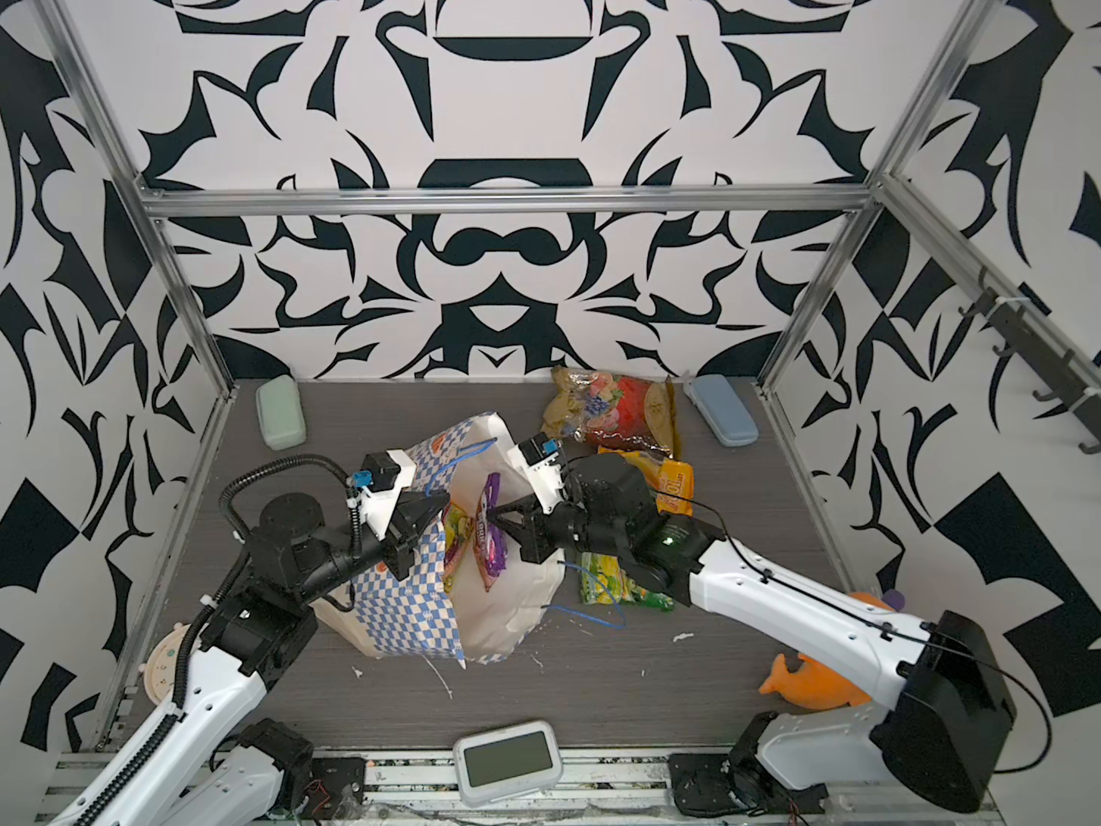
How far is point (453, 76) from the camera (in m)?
0.826
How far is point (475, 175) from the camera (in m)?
0.956
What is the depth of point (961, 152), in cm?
79.8
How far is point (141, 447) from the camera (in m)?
0.995
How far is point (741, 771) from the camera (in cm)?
66.4
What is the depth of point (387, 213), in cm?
98.7
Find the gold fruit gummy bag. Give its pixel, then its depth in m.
(582, 405), 1.142 m
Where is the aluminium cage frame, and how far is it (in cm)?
(865, 198), 93.8 cm
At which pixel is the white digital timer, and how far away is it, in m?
(492, 767), 0.735 m
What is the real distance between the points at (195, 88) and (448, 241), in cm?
44.0
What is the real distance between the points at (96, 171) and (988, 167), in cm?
126.8
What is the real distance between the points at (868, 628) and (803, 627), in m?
0.046
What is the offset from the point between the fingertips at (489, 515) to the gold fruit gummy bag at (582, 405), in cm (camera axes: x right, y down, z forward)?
19.5, -16.9, 37.7
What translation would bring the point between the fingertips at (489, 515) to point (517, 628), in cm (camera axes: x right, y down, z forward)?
3.7, 14.7, -1.1
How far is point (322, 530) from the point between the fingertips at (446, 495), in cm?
19.4
